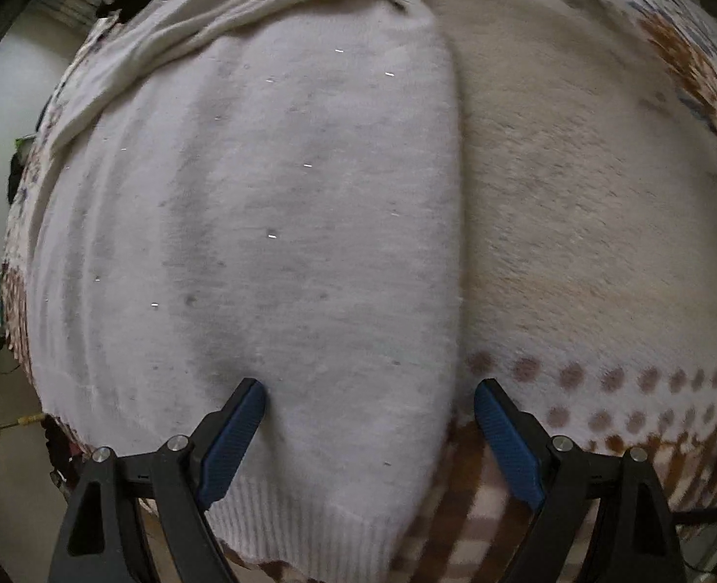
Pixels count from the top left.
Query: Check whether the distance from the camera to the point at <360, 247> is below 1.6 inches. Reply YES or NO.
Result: NO.
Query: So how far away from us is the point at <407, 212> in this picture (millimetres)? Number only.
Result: 93
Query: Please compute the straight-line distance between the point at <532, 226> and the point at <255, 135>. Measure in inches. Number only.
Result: 4.4
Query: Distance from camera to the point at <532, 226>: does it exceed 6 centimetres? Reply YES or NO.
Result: YES.
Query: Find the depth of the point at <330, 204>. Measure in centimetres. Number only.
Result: 9.9
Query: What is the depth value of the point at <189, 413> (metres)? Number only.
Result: 0.114
